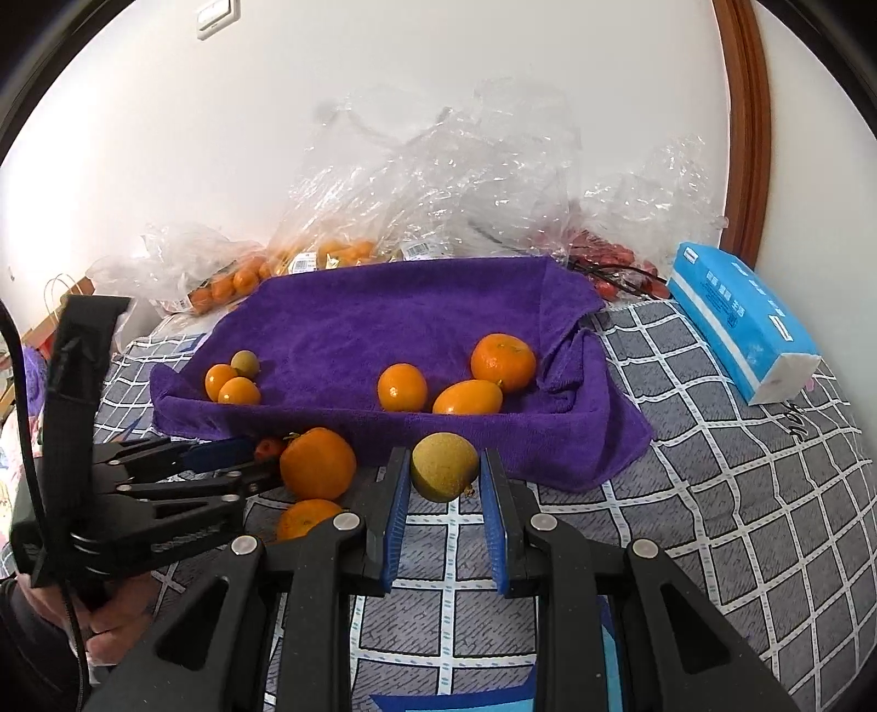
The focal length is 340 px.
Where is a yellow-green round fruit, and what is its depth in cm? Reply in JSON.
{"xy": [443, 466], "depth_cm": 10.6}
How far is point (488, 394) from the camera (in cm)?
19.0
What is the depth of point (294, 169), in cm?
40.1
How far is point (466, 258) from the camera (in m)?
0.321
